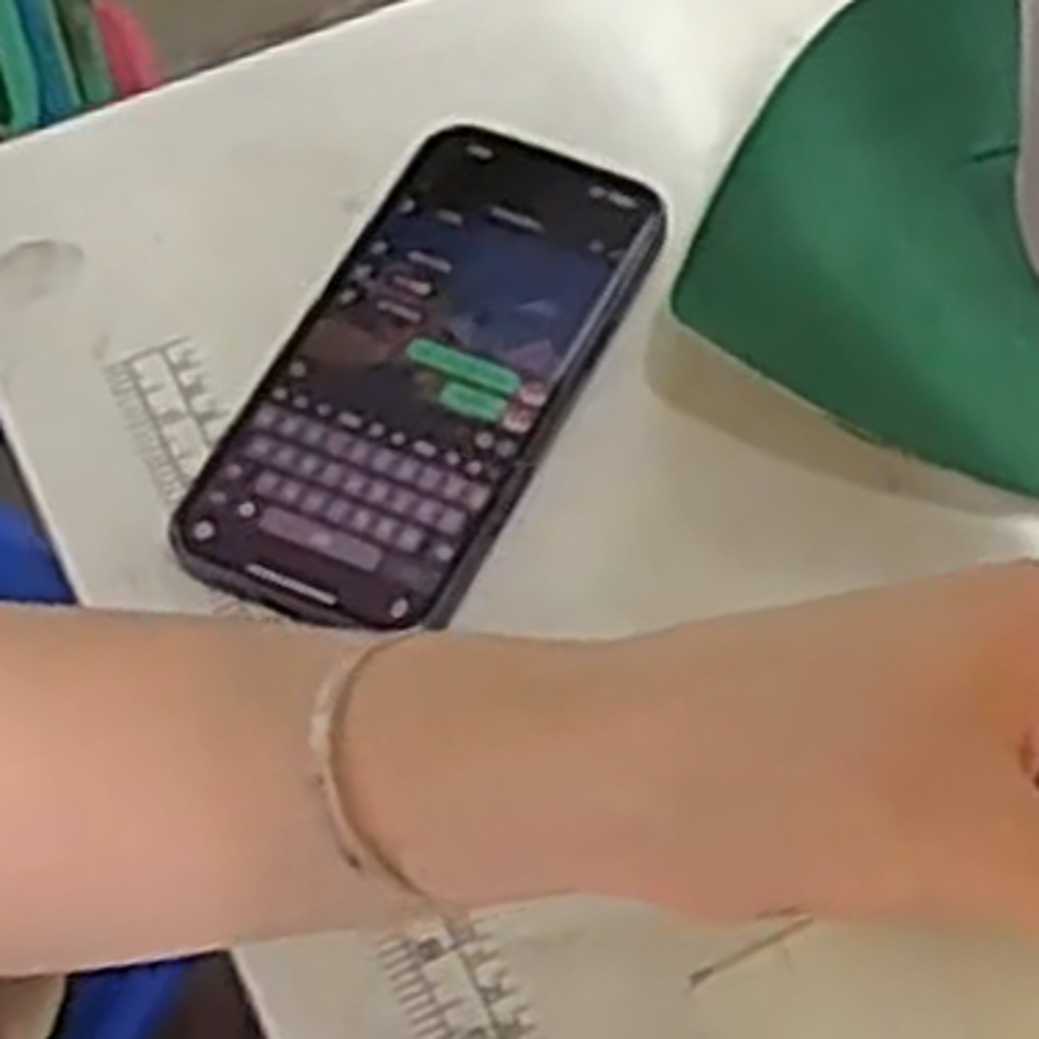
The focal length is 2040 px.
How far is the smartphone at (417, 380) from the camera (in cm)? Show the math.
Edge pixels: (559, 151), (284, 616)
True size parallel to the image plane ≈ 15.2 cm
Size in pixels = sqrt((559 - 284)^2 + (616 - 151)^2) = 540 px
Distance = focal length * true size / size in pixels = 2040 * 15.2 / 540 = 57.4 cm
